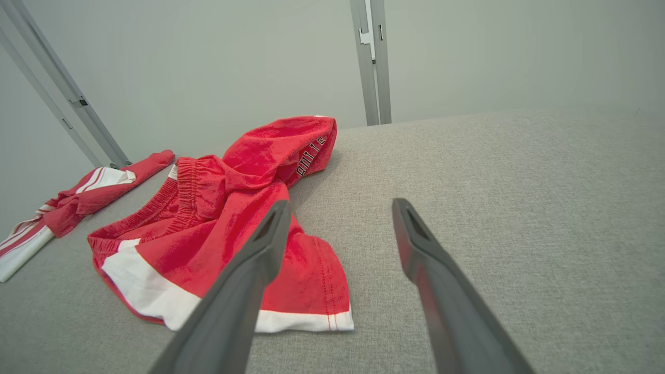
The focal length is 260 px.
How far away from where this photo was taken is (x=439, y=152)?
1.122 ft

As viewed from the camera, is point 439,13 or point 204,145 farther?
point 204,145

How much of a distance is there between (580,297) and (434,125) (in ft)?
1.03

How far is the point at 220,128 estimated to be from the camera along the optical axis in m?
0.88

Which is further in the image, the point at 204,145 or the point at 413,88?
the point at 204,145

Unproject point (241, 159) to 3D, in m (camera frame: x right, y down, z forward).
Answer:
(-0.104, -0.030, 0.293)

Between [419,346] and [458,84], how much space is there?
2.294 feet

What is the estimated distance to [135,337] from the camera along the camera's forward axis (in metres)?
0.22

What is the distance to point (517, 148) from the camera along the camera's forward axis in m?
0.32

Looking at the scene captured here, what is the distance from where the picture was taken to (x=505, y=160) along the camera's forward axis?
0.30 m

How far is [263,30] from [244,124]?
29.4cm

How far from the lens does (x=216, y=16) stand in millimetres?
675

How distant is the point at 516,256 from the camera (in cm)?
20.4

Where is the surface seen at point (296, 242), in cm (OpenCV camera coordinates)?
(-3.0, 4.7, 21.1)

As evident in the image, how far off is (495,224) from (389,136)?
0.23 meters

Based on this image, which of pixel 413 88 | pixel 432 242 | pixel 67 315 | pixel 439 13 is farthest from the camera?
pixel 413 88

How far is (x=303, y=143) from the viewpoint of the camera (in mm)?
294

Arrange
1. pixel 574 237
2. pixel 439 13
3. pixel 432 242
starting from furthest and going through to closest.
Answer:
pixel 439 13, pixel 574 237, pixel 432 242

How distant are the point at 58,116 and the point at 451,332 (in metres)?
1.19

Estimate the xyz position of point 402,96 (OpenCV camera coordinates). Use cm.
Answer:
(20.0, -25.4, 73.1)

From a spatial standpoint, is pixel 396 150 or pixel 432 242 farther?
pixel 396 150

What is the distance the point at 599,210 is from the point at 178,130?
106.9 cm

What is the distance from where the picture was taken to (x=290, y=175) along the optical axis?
308mm
